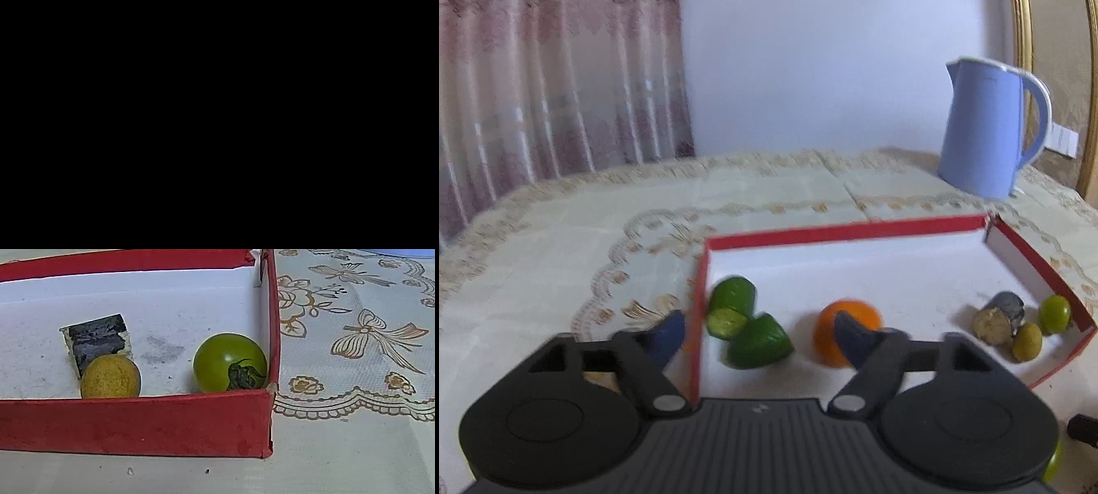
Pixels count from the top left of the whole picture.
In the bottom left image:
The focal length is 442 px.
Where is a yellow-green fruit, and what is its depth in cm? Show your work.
Pixel: (111, 377)
Opposite edges: (81, 377), (140, 376)
Size in the image = sqrt((140 - 81)^2 + (377 - 376)^2) = 59 px
Physical size: about 2.8 cm
Depth = focal length * physical size / size in the image = 442 * 2.8 / 59 = 21.0 cm
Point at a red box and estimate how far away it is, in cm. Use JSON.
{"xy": [65, 430], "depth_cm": 17.6}
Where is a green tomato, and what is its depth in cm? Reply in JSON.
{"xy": [228, 362], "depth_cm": 19.7}
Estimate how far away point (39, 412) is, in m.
0.169
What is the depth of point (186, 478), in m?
0.177
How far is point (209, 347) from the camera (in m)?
0.203
